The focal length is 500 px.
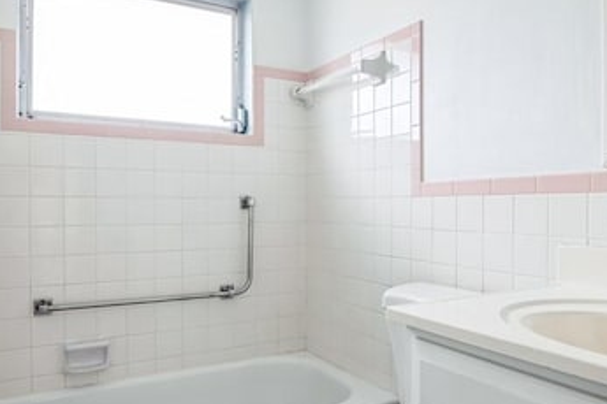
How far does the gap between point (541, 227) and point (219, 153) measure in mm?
1479

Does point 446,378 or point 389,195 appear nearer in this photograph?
point 446,378

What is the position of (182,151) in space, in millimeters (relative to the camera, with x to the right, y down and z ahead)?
(-534, -225, 2268)

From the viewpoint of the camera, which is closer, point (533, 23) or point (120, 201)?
point (533, 23)

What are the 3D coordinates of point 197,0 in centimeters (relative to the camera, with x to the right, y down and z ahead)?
(-50, -97, 243)

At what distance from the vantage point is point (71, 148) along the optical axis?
6.84 ft

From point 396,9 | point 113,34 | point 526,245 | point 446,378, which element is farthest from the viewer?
point 113,34

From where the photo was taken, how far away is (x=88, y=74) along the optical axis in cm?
222

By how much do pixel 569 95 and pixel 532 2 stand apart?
0.31m

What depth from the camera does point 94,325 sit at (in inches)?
83.1

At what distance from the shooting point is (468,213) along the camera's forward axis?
1576mm

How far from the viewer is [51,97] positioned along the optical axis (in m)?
2.16

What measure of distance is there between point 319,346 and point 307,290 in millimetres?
285

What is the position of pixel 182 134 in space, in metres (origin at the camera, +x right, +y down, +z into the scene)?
(-0.53, -0.30, 2.27)

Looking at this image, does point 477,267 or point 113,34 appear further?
point 113,34

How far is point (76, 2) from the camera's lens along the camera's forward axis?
2.23 metres

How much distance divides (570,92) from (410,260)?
2.67 feet

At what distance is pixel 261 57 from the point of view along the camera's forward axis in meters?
2.43

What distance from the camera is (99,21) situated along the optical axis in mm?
2263

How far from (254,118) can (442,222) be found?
1.12 meters

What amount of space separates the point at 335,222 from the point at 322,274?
0.91 ft

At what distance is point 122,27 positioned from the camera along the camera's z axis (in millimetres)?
2305

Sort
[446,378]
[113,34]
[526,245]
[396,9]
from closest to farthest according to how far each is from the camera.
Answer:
1. [446,378]
2. [526,245]
3. [396,9]
4. [113,34]
